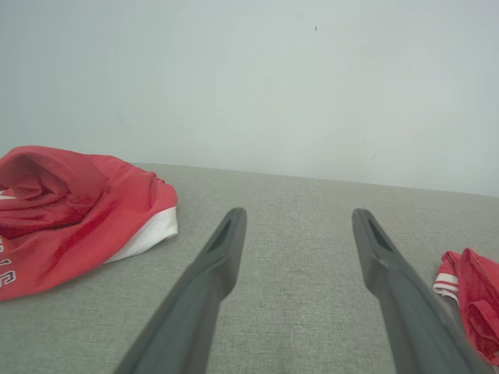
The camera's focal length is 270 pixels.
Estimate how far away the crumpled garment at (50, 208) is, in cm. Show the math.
Real size: about 10.9 cm
Endpoints: (26, 146), (77, 276)
Apparent size = sqrt((77 - 26)^2 + (276 - 146)^2) = 140 px
Distance from the camera = focal length * real size / apparent size = 270 * 10.9 / 140 = 21.0 cm
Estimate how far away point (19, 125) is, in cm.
58.0
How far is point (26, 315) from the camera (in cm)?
20.0
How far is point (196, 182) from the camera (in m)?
0.402
